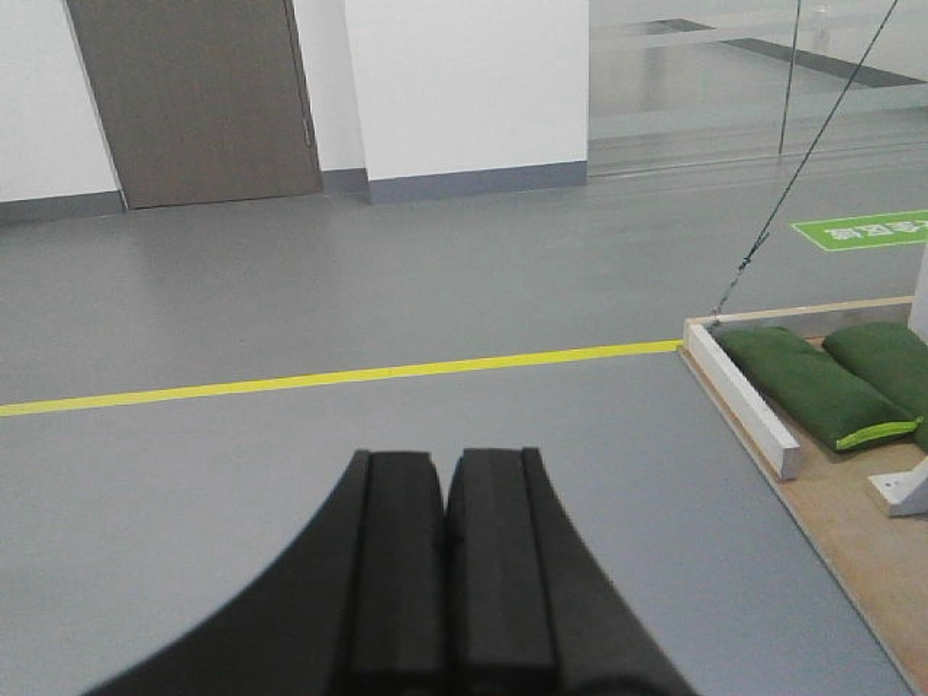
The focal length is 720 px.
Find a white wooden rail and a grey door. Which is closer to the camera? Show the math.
White wooden rail: pixel (740, 399), depth ≈ 149.4 cm
Grey door: pixel (197, 94), depth ≈ 311.4 cm
Compare the depths: 149.4 < 311.4
Answer: white wooden rail
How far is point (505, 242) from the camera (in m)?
2.588
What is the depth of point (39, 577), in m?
1.321
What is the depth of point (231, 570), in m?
1.293
